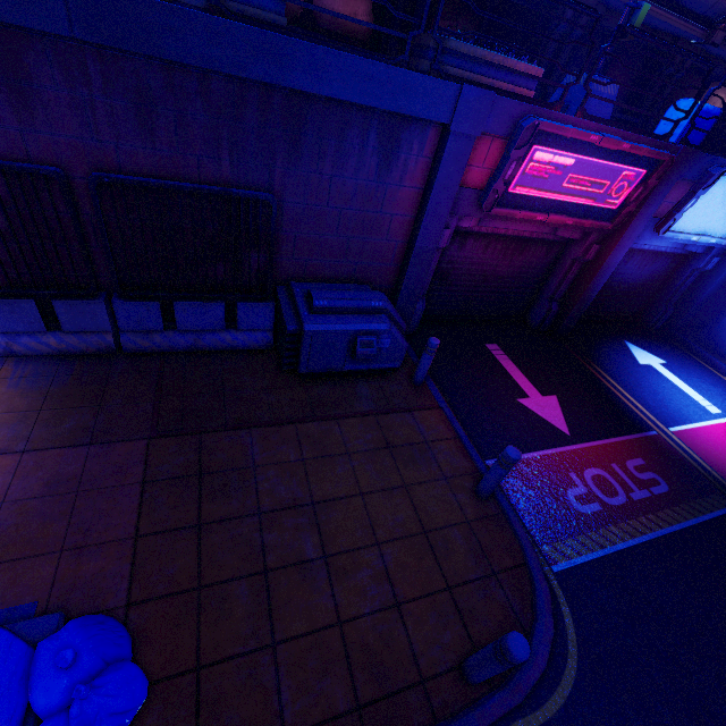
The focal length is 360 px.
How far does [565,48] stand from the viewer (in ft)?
36.1

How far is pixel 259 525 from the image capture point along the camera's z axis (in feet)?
14.9

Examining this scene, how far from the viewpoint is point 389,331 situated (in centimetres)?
637

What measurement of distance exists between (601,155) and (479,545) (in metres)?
7.02

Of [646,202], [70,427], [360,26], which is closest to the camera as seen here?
[70,427]

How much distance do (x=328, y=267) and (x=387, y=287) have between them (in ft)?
4.70

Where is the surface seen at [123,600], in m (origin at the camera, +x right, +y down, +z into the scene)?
(-2.44, 2.42, 3.70)

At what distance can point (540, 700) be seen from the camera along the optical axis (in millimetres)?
3959

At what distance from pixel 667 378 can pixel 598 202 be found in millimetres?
5706

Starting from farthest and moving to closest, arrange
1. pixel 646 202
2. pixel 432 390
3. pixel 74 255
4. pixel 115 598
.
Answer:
pixel 646 202
pixel 432 390
pixel 74 255
pixel 115 598

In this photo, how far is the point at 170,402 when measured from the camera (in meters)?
5.66

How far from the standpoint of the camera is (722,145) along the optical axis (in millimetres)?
15062

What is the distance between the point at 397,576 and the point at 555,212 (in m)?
7.27

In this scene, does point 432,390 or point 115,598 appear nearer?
point 115,598

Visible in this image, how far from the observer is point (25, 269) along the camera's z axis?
18.1ft

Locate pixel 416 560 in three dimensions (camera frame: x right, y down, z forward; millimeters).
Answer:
(685, 2518, 4617)

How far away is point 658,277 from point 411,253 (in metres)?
9.45

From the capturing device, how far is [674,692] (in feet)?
14.1

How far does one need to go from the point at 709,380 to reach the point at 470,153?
1002 centimetres

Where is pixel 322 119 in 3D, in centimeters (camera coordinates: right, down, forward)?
(-60, -361, 539)

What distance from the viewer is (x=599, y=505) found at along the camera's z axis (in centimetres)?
615

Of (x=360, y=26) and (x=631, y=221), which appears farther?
(x=360, y=26)
